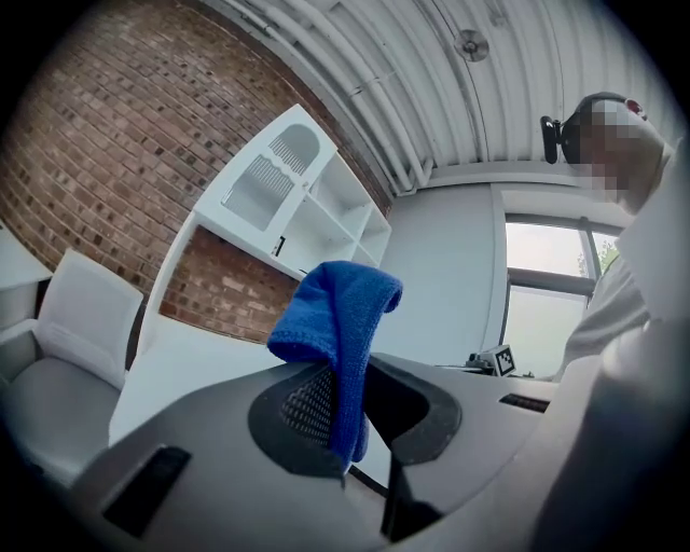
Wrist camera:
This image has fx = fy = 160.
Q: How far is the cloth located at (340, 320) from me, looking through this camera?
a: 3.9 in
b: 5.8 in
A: a
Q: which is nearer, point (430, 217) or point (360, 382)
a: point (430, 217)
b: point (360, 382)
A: b
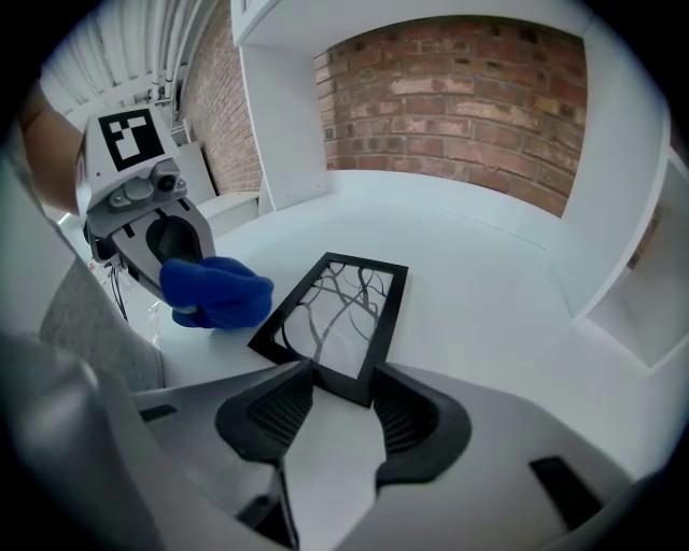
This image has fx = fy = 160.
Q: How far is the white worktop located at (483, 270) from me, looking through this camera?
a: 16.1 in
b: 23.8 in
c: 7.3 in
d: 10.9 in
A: c
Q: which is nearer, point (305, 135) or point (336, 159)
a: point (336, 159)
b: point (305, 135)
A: b
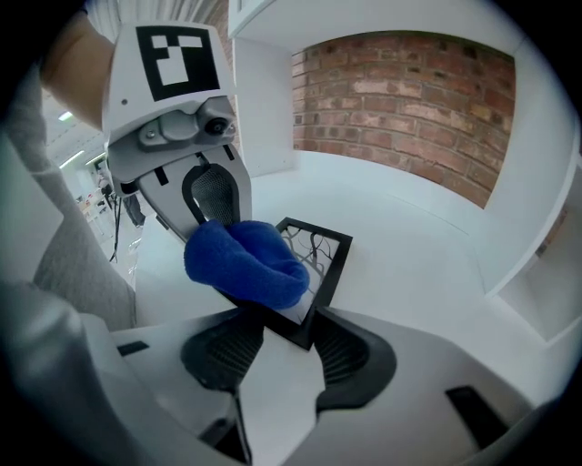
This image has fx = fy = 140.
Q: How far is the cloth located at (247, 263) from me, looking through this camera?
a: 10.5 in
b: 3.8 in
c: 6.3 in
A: b
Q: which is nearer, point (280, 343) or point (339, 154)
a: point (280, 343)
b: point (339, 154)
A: a
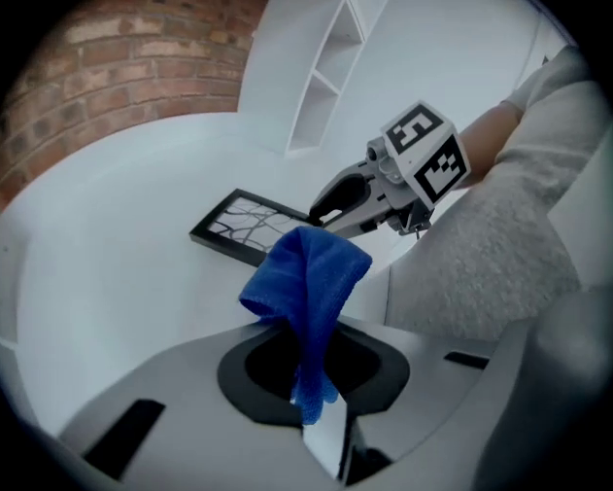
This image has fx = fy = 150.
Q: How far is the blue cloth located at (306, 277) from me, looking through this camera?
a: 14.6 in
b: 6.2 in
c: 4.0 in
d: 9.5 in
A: c
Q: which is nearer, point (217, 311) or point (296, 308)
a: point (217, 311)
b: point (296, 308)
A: b
